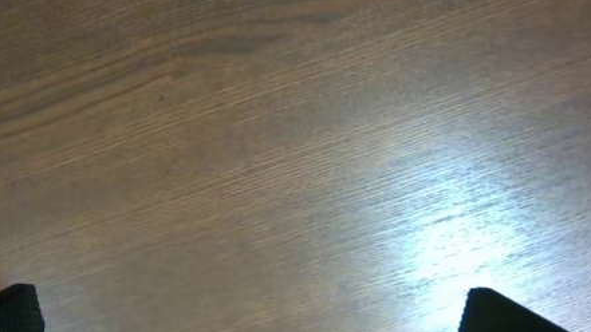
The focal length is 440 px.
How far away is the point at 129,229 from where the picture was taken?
0.282 metres

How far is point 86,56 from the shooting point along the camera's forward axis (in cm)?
24.8

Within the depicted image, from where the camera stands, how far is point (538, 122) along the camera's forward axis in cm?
30.3

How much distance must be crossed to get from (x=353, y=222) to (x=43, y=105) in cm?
21.4

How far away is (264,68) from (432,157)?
0.126 m

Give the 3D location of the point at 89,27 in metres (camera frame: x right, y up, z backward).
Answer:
(-0.123, 0.082, -0.244)

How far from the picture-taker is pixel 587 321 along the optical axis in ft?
1.165

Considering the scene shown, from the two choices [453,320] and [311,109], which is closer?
[311,109]

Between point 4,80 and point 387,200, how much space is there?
0.840 feet

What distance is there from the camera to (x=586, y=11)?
28.6 cm

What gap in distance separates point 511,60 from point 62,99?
283 mm

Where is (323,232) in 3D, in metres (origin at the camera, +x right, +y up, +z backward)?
(0.018, -0.045, -0.303)

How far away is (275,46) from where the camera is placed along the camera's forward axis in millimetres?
263

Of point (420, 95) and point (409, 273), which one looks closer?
point (420, 95)

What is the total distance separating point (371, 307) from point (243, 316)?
93mm

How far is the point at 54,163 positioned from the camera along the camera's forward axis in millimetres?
263

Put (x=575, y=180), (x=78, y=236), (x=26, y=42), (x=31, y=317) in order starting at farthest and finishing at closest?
(x=575, y=180), (x=78, y=236), (x=26, y=42), (x=31, y=317)

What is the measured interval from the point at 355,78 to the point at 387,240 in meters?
0.115

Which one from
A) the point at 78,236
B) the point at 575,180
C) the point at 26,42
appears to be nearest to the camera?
the point at 26,42

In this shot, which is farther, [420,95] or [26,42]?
[420,95]

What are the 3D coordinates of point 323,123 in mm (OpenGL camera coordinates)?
(17, 27, -281)

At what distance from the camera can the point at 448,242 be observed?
1.046ft

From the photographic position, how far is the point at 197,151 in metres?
0.274
